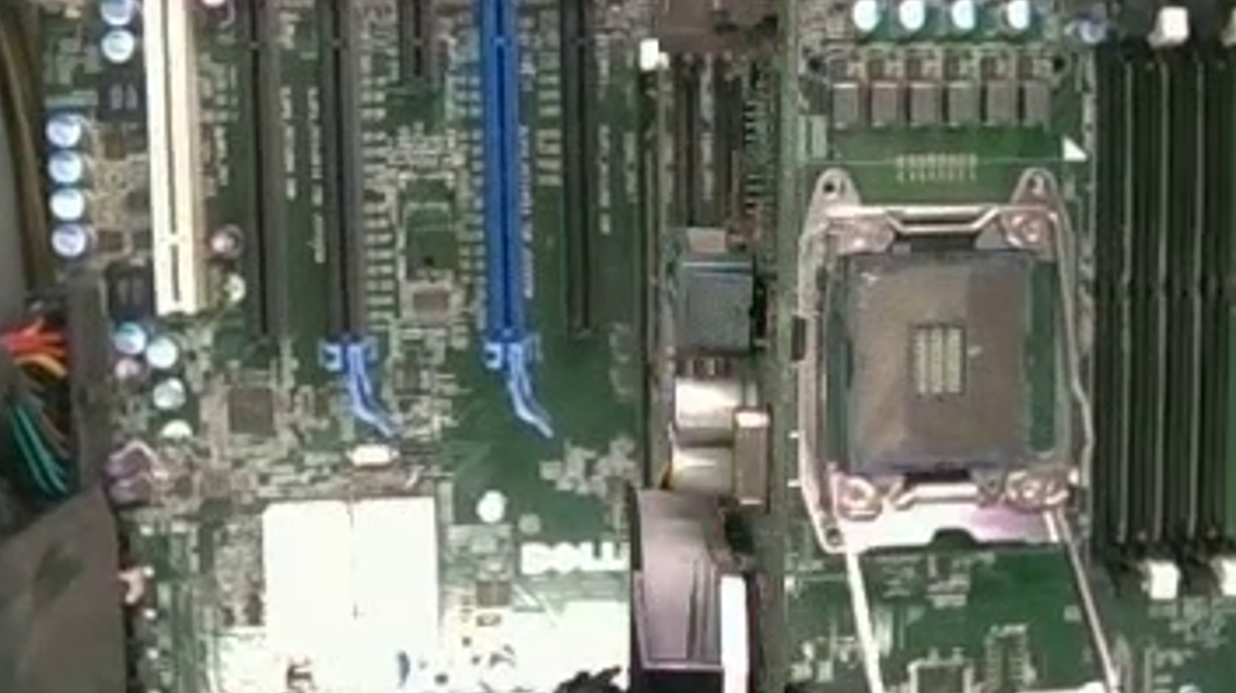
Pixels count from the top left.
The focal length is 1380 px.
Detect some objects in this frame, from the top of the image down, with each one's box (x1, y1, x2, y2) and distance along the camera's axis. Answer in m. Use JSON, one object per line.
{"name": "black ram slot", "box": [1092, 52, 1131, 553], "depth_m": 0.376}
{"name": "black ram slot", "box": [1162, 52, 1208, 556], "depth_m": 0.378}
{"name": "black ram slot", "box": [1127, 52, 1169, 553], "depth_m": 0.373}
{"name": "black ram slot", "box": [672, 56, 707, 228], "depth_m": 0.355}

